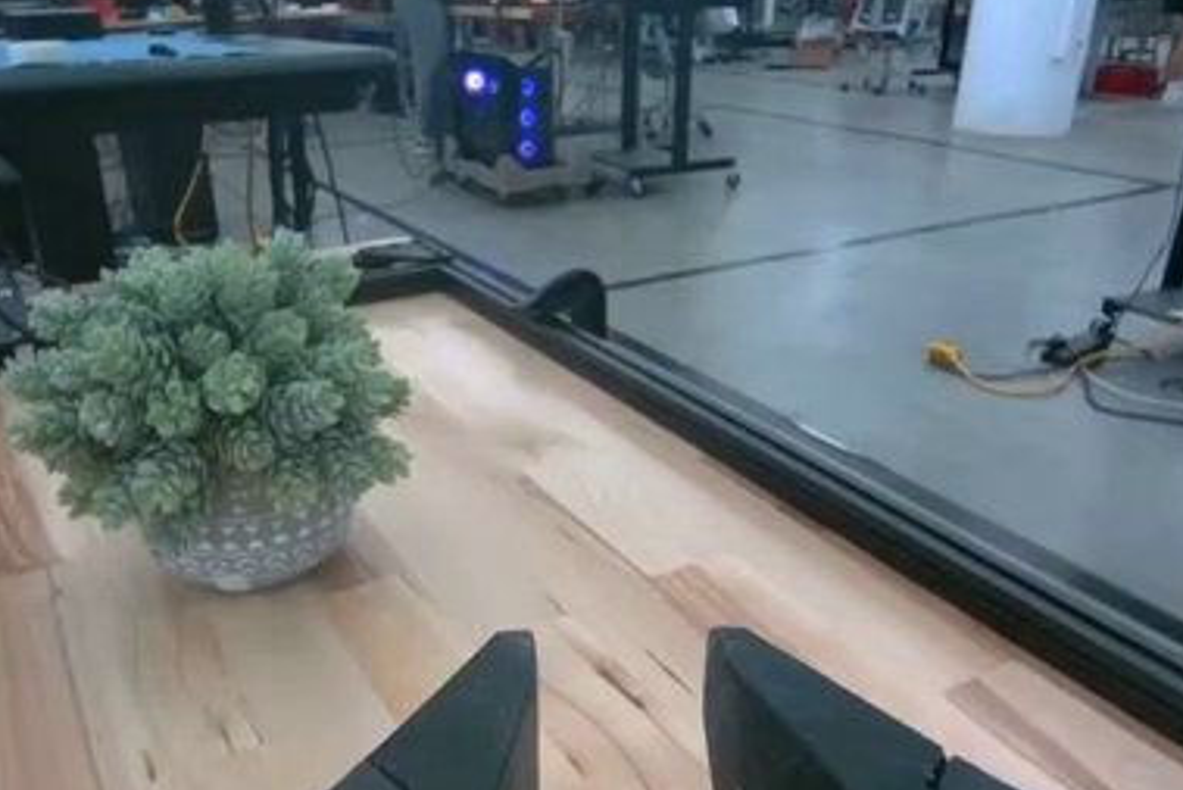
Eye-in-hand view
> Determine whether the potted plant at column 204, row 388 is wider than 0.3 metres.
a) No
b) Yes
a)
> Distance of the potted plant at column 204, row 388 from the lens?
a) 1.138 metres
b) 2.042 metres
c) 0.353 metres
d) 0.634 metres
c)
